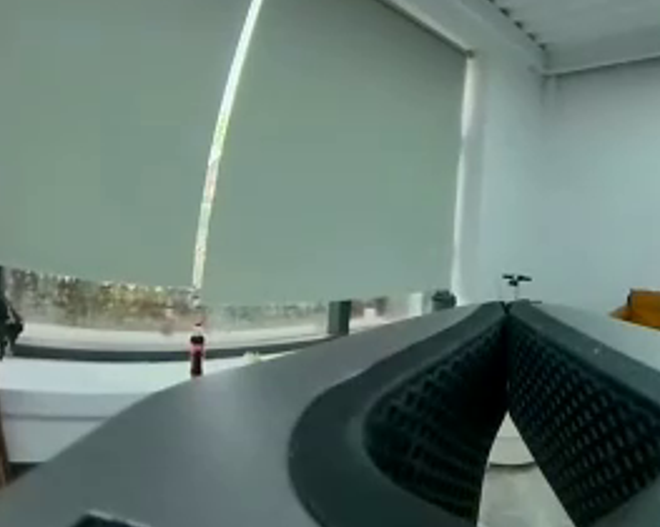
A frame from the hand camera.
the surface at x=518, y=257/the surface at x=299, y=194 farther from lens	The surface at x=518, y=257
range to the surface at x=570, y=56	2.83 m
depth order the surface at x=480, y=21 vs the surface at x=626, y=242 - farther	The surface at x=626, y=242
real distance the surface at x=480, y=21 to the surface at x=450, y=297	2.20 m
sensor-to-surface at x=520, y=23 distance	2.63 m
the surface at x=450, y=297 camera distance	2.84 m
Distance (the surface at x=626, y=242, the surface at x=299, y=194)	2.82 m
